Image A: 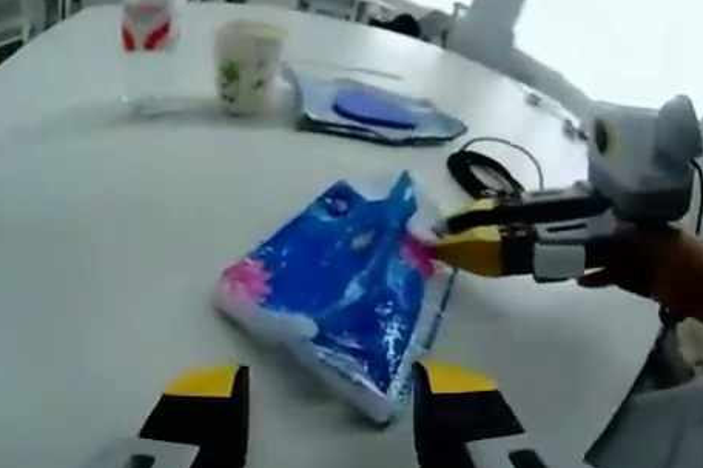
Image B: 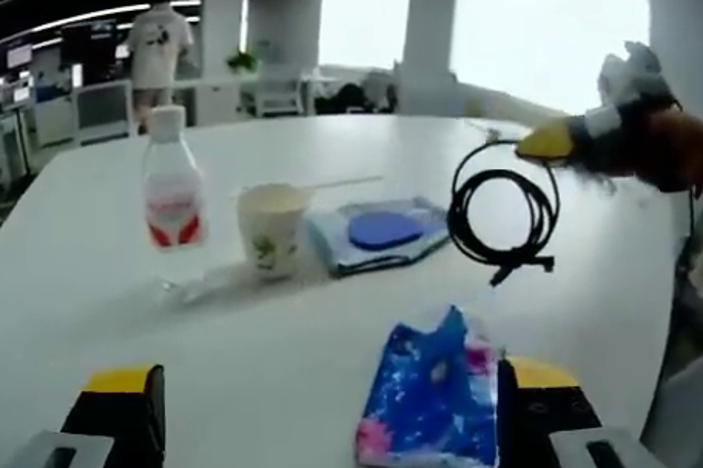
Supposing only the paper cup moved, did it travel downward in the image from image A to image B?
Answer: yes
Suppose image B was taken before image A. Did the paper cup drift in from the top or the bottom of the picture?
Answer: the bottom
